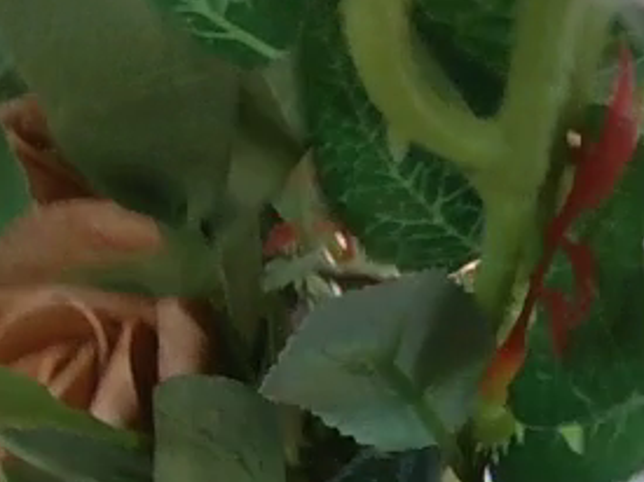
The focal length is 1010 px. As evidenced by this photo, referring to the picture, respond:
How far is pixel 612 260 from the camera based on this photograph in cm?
9.8

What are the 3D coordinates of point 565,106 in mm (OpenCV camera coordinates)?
(23, -12, 92)

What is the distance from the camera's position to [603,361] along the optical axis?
0.333 feet

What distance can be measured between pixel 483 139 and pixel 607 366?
27 mm

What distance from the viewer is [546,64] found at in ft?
0.293

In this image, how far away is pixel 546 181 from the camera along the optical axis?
0.318 ft

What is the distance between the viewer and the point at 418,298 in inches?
4.30

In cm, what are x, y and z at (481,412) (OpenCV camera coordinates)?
(1.8, 1.9, 11.1)

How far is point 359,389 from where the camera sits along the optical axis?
0.112m

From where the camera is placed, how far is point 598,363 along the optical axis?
0.334ft

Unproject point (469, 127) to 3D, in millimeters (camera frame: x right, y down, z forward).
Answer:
(14, -11, 97)

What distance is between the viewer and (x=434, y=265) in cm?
11.3

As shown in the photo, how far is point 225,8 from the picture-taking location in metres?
0.102
